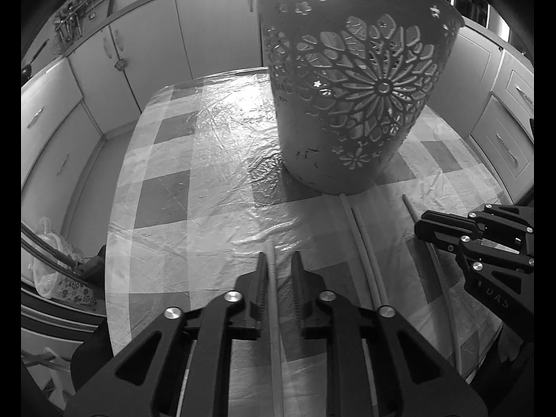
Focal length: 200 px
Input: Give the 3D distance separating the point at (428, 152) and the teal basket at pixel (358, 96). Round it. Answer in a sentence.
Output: The Euclidean distance from the point at (428, 152) to the teal basket at pixel (358, 96) measures 0.19 m.
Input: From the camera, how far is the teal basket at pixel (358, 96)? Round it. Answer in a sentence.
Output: The distance from the camera to the teal basket at pixel (358, 96) is 0.08 m.
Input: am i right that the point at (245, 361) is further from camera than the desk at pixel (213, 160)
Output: No.
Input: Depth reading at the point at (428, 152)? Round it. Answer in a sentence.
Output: Looking through the camera, the point at (428, 152) is about 0.19 m away.
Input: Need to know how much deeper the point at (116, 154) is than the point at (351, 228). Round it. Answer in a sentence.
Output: The camera's distance to the point at (116, 154) is greater than its distance to the point at (351, 228) by 0.69 m.
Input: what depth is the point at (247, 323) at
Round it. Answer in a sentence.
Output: The distance between the camera and the point at (247, 323) comes out to 0.07 m.
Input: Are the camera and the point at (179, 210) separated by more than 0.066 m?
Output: Yes.
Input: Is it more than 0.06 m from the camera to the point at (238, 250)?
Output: Yes.
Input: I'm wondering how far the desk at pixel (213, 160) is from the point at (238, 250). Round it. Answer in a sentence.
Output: The point at (238, 250) and the desk at pixel (213, 160) sit about 0.09 m from each other.
